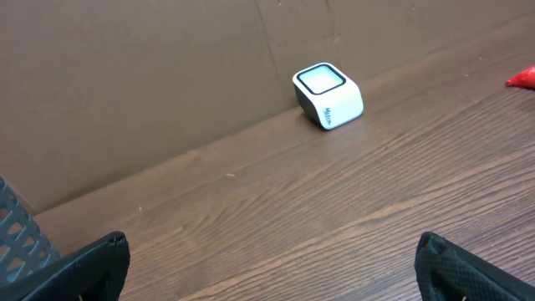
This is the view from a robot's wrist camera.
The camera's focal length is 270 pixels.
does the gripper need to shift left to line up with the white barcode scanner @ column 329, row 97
no
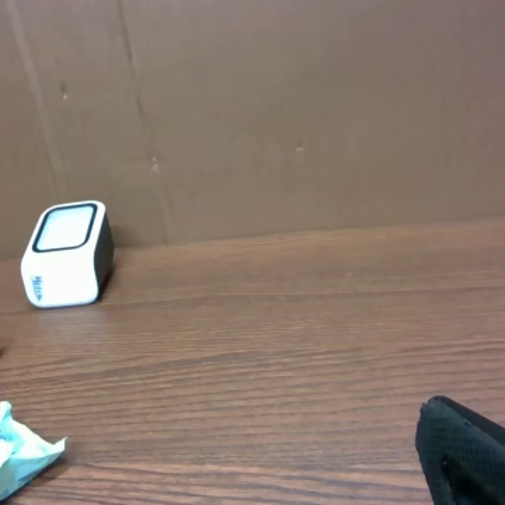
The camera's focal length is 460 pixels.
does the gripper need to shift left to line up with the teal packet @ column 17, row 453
yes
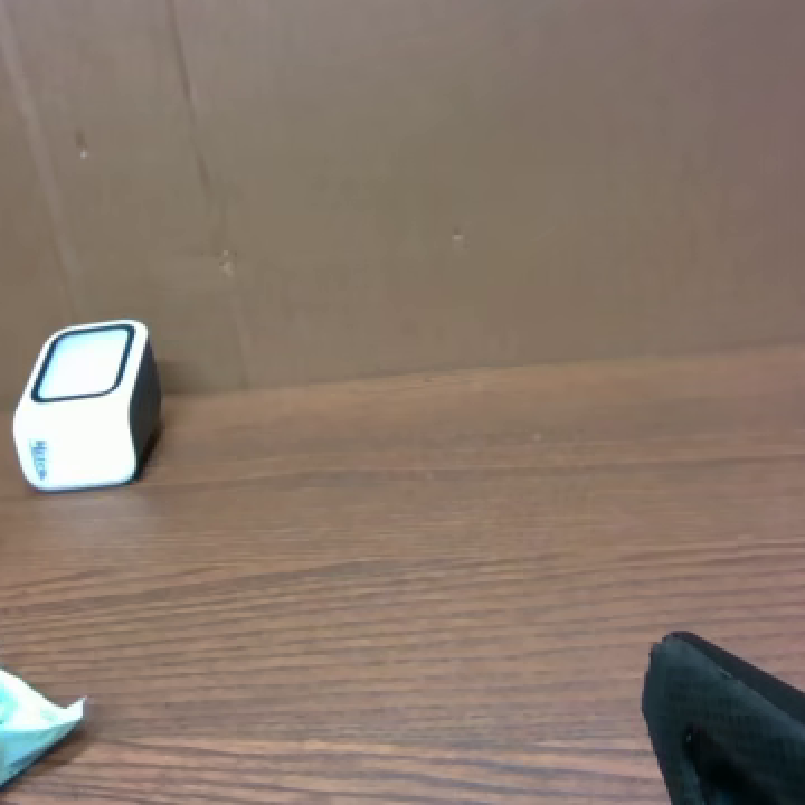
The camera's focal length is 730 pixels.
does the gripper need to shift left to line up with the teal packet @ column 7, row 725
yes
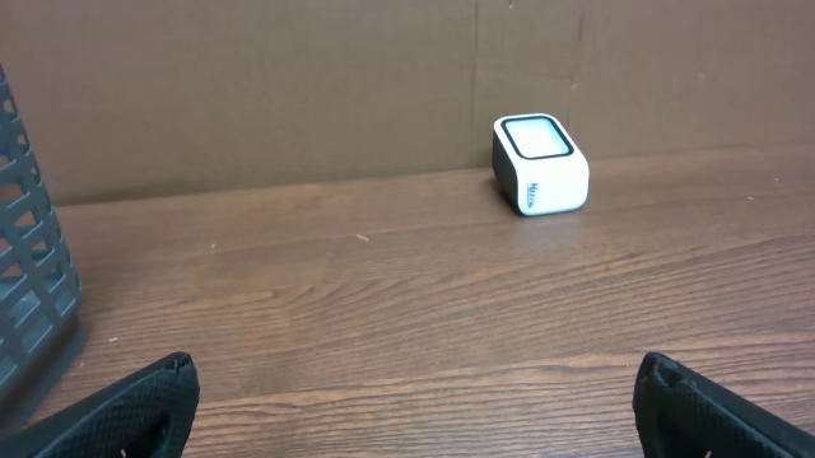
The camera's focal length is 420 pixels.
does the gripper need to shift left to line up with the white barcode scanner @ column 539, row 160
no
